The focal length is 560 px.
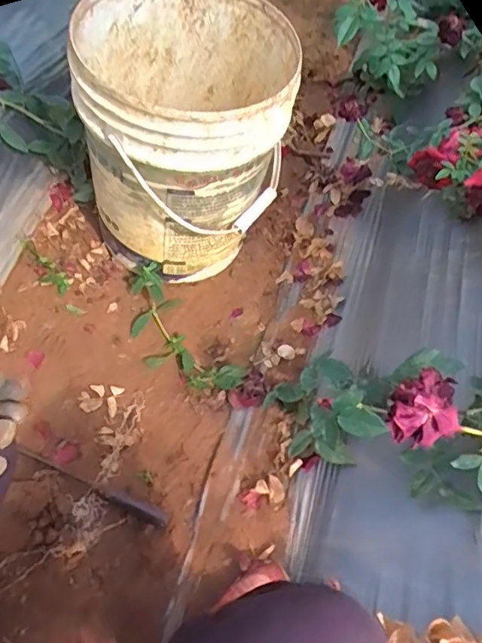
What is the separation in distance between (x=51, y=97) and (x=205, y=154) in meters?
0.55

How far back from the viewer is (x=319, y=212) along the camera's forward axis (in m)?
1.10

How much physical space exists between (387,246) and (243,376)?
1.143 feet

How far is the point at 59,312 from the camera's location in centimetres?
89.6

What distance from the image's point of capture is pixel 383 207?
1.04 metres

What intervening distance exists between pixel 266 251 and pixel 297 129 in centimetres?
36.3

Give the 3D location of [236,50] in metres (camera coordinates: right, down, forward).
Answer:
(-0.007, -0.426, 0.880)

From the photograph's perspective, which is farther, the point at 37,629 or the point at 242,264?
the point at 242,264

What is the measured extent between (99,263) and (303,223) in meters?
0.39

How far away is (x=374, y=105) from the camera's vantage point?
1293 millimetres

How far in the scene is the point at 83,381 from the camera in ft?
2.77

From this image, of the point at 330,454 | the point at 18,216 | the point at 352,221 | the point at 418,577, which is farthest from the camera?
the point at 352,221

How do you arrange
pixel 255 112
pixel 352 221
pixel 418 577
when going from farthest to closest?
pixel 352 221
pixel 255 112
pixel 418 577

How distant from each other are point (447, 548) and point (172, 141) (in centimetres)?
56.7

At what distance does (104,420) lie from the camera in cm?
81.2

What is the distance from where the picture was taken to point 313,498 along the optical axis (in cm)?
74.6

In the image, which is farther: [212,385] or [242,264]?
[242,264]

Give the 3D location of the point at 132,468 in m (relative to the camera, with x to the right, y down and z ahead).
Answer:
(-0.152, 0.207, 0.785)

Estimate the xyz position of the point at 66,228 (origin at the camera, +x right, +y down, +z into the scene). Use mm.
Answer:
(-304, -162, 972)

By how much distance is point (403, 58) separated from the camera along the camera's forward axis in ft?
3.67

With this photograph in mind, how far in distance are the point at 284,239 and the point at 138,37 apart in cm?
41.9

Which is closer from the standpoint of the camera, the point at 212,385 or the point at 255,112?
the point at 255,112

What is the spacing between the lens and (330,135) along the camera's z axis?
4.041ft
